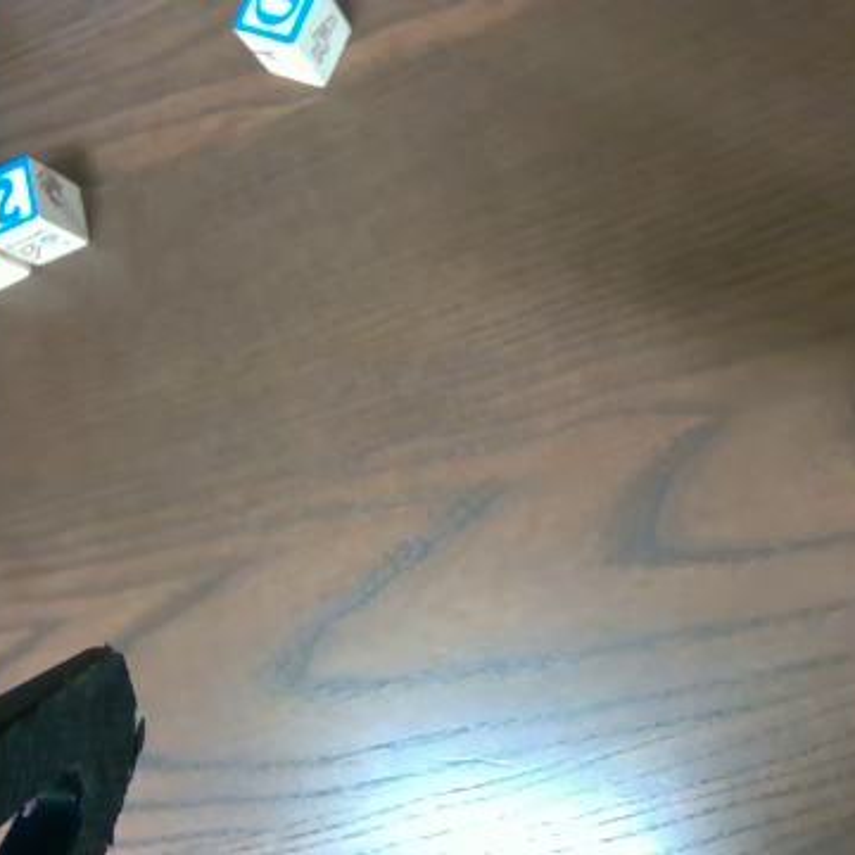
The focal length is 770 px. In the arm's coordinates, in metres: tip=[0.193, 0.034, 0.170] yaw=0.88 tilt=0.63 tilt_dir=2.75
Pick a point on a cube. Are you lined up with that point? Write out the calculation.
Cube: at (32, 214)
Where the gripper would land if lowered vertically: (609, 608)
Gap right in the image ≈ -0.224 m
Gap up in the image ≈ 0.152 m
Image right, in the arm's axes = (cos(yaw), sin(yaw)) = (cos(0.88), sin(0.88)) = (0.637, 0.771)
Image up, in the arm's axes = (-sin(yaw), cos(yaw)) = (-0.771, 0.637)
Move = gap right · image right + gap up · image up = -0.224 · (0.637, 0.771) + 0.152 · (-0.771, 0.637) = (-0.260, -0.076) m
New position = tip + move = (0.193, 0.034) + (-0.260, -0.076) = (-0.067, -0.042) m
Distance to move = √((-0.260)² + (-0.076)²) = 0.271 m
Lined up (within 0.02 m)? 0.271 ≥ 0.02, so no
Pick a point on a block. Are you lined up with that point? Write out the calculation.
Block: at (290, 43)
Where the gripper would land if lowered vertically: (609, 608)
Gap right in the image ≈ -0.115 m
Gap up in the image ≈ 0.213 m
Image right, in the arm's axes = (cos(yaw), sin(yaw)) = (cos(0.88), sin(0.88)) = (0.637, 0.771)
Image up, in the arm's axes = (-sin(yaw), cos(yaw)) = (-0.771, 0.637)
Move = gap right · image right + gap up · image up = -0.115 · (0.637, 0.771) + 0.213 · (-0.771, 0.637) = (-0.237, 0.047) m
New position = tip + move = (0.193, 0.034) + (-0.237, 0.047) = (-0.044, 0.081) m
Distance to move = √((-0.237)² + 0.047²) = 0.242 m
Lined up (within 0.02 m)? 0.242 ≥ 0.02, so no
